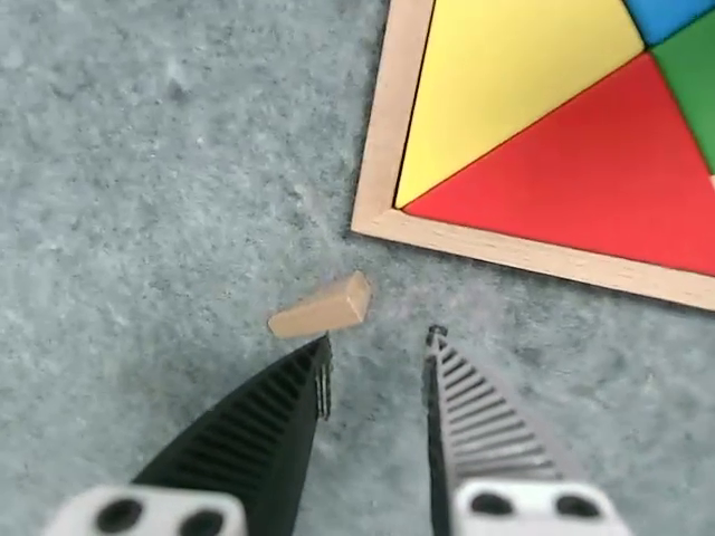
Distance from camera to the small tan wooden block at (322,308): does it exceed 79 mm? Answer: Yep
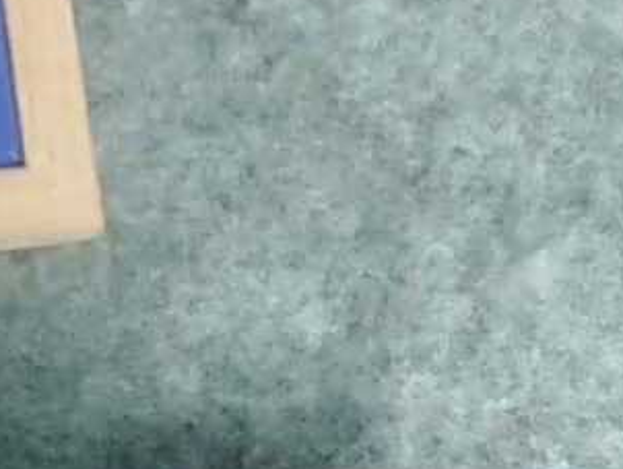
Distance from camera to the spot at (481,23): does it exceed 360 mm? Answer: Nope
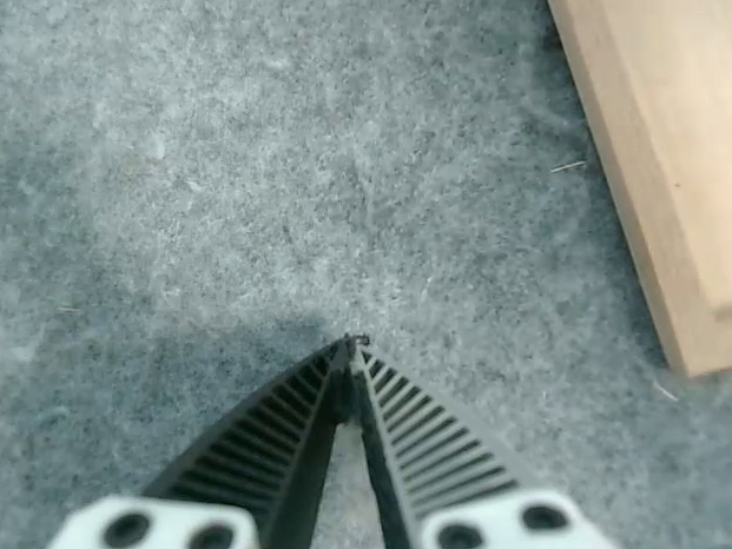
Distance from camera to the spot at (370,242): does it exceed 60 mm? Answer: Yep
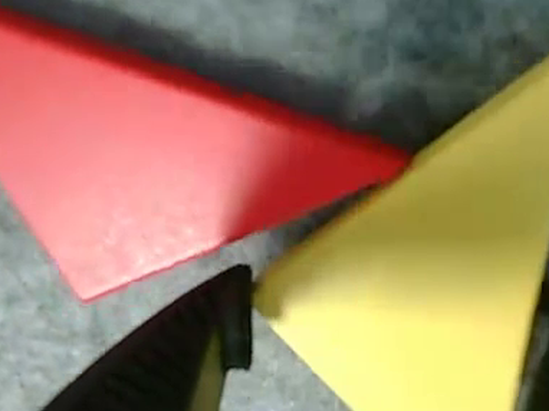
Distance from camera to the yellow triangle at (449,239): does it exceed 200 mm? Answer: Nope
